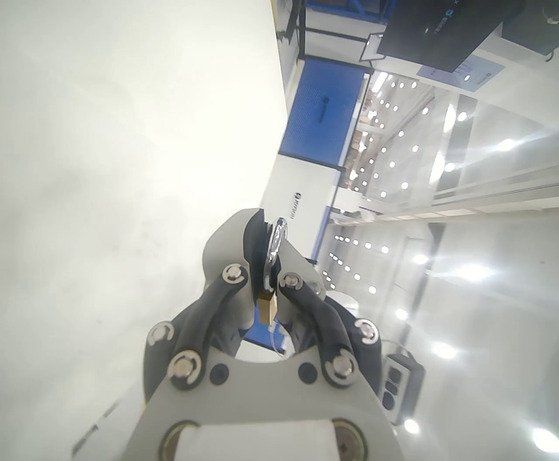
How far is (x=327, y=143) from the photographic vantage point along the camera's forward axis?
2987mm

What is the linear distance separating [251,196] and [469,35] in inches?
98.53

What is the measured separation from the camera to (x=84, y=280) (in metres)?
0.157

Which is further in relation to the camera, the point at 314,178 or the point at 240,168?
the point at 314,178

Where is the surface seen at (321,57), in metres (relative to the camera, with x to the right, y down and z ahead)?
(0.736, -2.543, 2.952)

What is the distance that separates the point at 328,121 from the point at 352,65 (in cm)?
88.2

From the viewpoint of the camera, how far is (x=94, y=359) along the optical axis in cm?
19.3

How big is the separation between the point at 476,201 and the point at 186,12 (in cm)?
564.0

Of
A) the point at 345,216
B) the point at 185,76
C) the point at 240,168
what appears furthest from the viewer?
the point at 345,216

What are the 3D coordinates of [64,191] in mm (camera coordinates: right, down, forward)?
(-130, -25, 124)

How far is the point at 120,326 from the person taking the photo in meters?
0.215

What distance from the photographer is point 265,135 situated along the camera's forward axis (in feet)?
1.640

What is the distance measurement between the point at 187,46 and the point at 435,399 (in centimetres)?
534.0

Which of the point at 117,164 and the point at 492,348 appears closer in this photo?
the point at 117,164

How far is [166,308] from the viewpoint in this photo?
300 mm

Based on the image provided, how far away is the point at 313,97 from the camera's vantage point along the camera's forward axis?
297.7 cm

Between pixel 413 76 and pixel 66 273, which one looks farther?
pixel 413 76

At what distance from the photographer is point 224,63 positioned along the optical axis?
0.799 feet

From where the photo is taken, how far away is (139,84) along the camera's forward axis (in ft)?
0.490

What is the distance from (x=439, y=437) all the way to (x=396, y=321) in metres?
2.204

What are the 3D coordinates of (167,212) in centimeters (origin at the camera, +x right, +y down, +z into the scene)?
(-11.6, -2.0, 23.1)

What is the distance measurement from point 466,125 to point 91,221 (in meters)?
5.612

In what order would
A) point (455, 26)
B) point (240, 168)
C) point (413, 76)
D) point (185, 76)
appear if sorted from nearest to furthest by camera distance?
point (185, 76)
point (240, 168)
point (455, 26)
point (413, 76)
